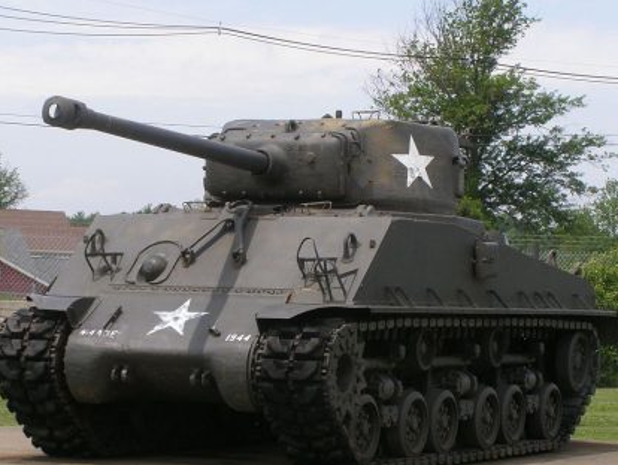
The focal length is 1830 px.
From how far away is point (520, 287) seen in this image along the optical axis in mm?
18459

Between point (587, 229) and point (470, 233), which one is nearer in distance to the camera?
point (470, 233)

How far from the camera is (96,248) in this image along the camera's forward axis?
17.2 m

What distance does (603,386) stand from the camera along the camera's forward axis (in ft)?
99.8

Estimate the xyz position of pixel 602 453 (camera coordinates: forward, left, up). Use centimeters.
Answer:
(1872, -301, -226)

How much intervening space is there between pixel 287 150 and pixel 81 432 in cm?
333

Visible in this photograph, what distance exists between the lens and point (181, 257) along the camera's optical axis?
1662 centimetres

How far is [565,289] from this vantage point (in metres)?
19.6

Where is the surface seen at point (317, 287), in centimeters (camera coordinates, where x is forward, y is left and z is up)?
(1547, -7, -47)

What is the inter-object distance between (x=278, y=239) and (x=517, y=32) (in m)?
29.1

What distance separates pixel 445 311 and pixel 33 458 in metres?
3.98

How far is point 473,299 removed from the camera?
17.4m

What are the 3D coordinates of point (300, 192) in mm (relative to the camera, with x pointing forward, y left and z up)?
(17517, 79, 387)

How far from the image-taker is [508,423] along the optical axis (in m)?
18.7

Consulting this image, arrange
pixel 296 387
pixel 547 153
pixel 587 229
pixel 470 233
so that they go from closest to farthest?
pixel 296 387, pixel 470 233, pixel 547 153, pixel 587 229

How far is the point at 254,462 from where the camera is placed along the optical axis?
56.2 ft

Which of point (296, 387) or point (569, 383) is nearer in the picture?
point (296, 387)

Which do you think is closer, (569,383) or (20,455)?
(20,455)

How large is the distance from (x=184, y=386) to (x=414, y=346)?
237cm

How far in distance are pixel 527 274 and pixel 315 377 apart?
474cm

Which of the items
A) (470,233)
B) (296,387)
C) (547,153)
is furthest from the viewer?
(547,153)

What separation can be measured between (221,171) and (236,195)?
28 centimetres

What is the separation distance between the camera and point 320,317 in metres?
15.1
